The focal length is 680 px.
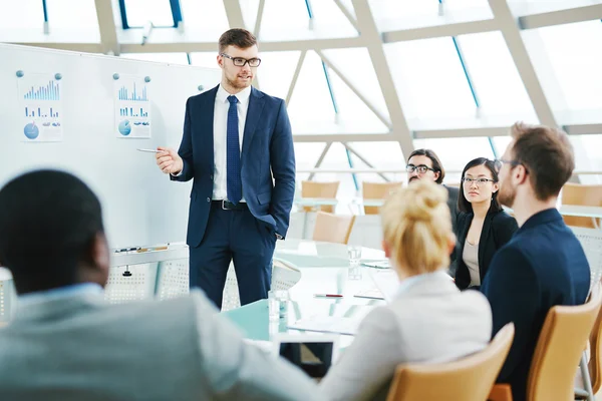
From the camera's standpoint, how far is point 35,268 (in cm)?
109

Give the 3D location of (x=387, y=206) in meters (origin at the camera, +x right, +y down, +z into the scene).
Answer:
(0.23, 0.01, 1.84)

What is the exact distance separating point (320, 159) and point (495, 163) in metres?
9.11

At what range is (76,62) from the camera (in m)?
3.68

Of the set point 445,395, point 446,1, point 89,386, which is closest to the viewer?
point 89,386

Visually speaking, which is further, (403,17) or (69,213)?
(403,17)

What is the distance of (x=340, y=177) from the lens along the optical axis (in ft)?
45.5

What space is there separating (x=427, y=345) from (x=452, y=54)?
1038 centimetres

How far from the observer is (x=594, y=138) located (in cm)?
1181

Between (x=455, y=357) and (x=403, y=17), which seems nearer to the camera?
(x=455, y=357)

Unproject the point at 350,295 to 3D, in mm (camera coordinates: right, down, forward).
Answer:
(228, 436, 3129)

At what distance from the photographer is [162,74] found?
4051mm

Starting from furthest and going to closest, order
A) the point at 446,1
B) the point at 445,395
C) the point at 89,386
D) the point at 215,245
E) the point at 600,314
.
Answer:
the point at 446,1 > the point at 215,245 > the point at 600,314 > the point at 445,395 > the point at 89,386

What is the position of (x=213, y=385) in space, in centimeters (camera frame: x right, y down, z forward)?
(-13, 28, 104)

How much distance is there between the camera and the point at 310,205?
8.05 metres

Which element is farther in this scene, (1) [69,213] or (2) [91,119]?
(2) [91,119]

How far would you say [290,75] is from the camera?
460 inches

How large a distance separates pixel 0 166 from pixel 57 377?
8.78 feet

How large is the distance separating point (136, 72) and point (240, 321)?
1.90m

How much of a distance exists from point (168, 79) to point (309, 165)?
9.81 m

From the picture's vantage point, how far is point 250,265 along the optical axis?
11.1 feet

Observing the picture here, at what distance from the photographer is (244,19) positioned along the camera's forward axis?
35.4 ft

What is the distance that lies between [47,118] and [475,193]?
229 centimetres
